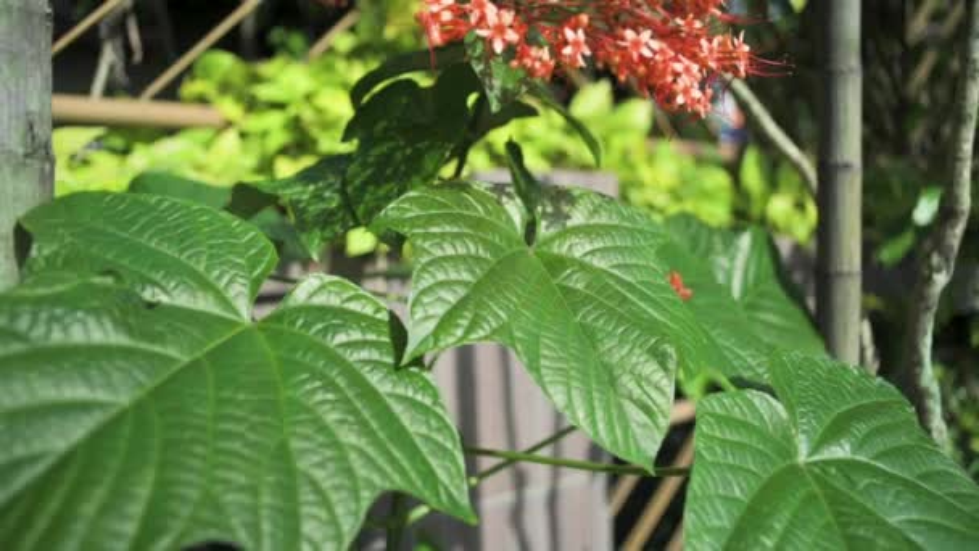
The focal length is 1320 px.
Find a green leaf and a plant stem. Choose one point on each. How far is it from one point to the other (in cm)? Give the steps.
Green leaf: at (554, 300), depth ≈ 90.0 cm
Plant stem: at (578, 463), depth ≈ 94.9 cm
Gap across the image ≈ 11.9 cm
Depth gap = 94.9 - 90.0 = 4.9 cm
Straight-line distance = √(gap across the image² + depth gap²) = √(11.9² + 4.9²) = 12.9 cm
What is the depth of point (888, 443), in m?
0.96
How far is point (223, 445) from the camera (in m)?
0.73
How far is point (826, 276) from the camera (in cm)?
117.8
